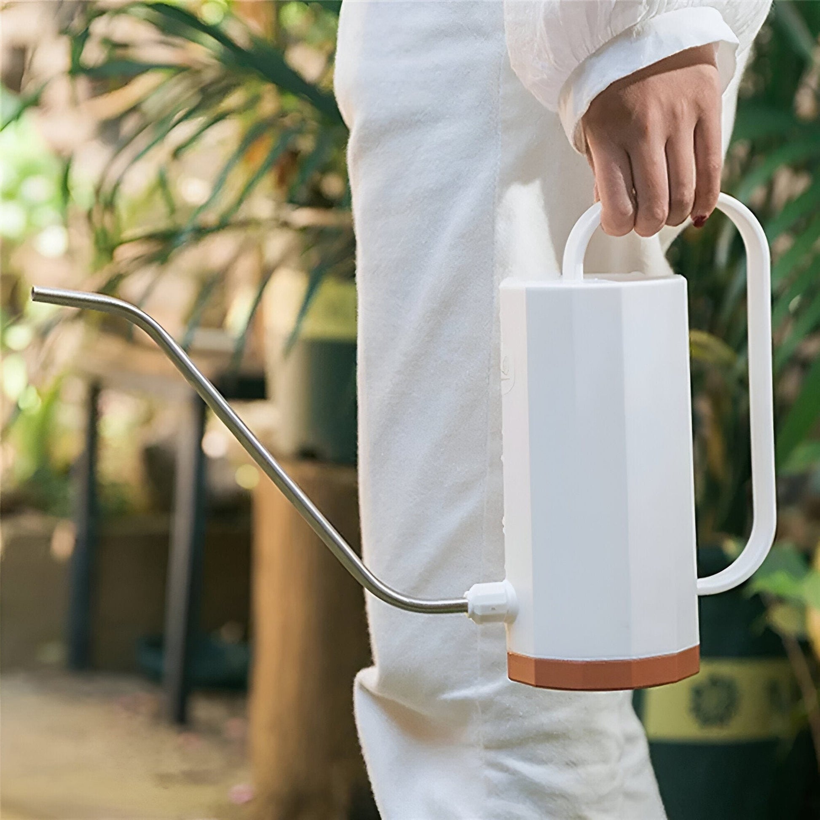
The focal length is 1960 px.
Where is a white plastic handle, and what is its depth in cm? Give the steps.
Location: (755, 380)
Edge pixels: (719, 197), (762, 561)
Size in pixels = sqrt((762 - 719)^2 + (561 - 197)^2) = 367 px
True size ≈ 21.3 cm
Depth = focal length * true size / size in pixels = 1960 * 21.3 / 367 = 113.8 cm
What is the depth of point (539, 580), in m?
1.061
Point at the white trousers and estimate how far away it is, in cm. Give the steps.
Location: (445, 413)
Edge pixels: (434, 0), (491, 815)
Size in pixels = sqrt((491 - 434)^2 + (815 - 0)^2) = 817 px
True size ≈ 50.3 cm
Depth = focal length * true size / size in pixels = 1960 * 50.3 / 817 = 120.7 cm
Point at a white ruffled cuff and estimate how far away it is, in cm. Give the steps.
Location: (644, 55)
Edge pixels: (558, 103), (722, 19)
Size in pixels = sqrt((722 - 558)^2 + (103 - 19)^2) = 184 px
True size ≈ 10.1 cm
Depth = focal length * true size / size in pixels = 1960 * 10.1 / 184 = 107.6 cm
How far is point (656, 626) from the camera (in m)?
1.073
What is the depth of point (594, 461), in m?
1.047
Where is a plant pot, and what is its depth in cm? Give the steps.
Location: (312, 366)
Edge pixels: (302, 271), (321, 460)
Size in pixels = sqrt((321 - 302)^2 + (460 - 271)^2) = 190 px
True size ≈ 21.1 cm
Depth = focal length * true size / size in pixels = 1960 * 21.1 / 190 = 217.7 cm
